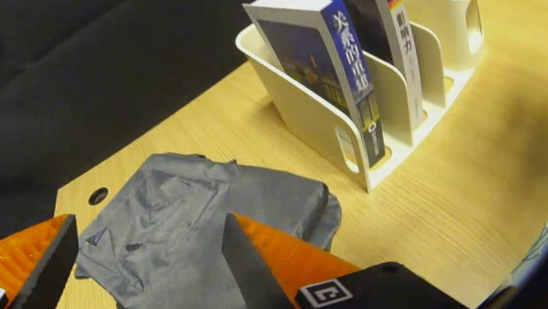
Which one is more in the foreground, pixel (320, 92) or pixel (323, 42)?
A. pixel (320, 92)
B. pixel (323, 42)
B. pixel (323, 42)
Pixel (231, 115) — depth?
A. 62.0 cm
B. 30.8 cm
C. 7.6 cm
D. 15.3 cm
A. 62.0 cm
What's the extra depth of pixel (148, 195) beyond pixel (244, 275)?
A. 35.1 cm
B. 25.0 cm
C. 17.8 cm
A. 35.1 cm
In this photo, does pixel (254, 303) lie less than 20 cm from the point the shot was taken from?
A. No
B. Yes
B. Yes
please estimate depth for pixel (270, 284)
A. 17.0 cm
B. 10.3 cm
C. 6.2 cm
D. 28.0 cm
B. 10.3 cm
Estimate the distance that separates pixel (254, 303) and pixel (320, 92).
A. 44.7 cm
B. 31.4 cm
B. 31.4 cm
what is distance between pixel (244, 275) and pixel (270, 284)
(in cm)
2.8 cm
Can you estimate how far pixel (231, 115) is from pixel (323, 42)?
A. 7.0 cm
B. 36.5 cm
C. 21.1 cm
D. 12.2 cm
B. 36.5 cm
